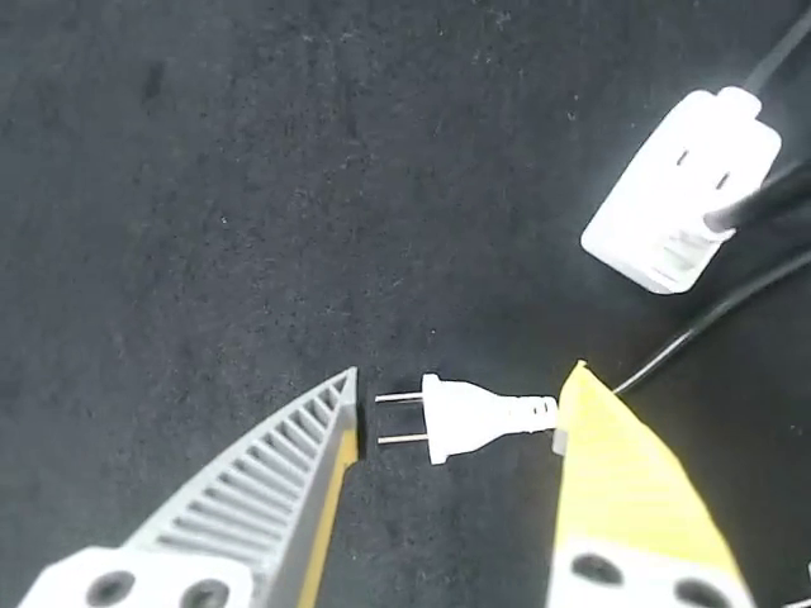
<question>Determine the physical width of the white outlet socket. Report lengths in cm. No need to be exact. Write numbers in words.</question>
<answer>Three centimetres.</answer>
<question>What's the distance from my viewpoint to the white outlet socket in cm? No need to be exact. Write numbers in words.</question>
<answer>Fifteen centimetres.</answer>
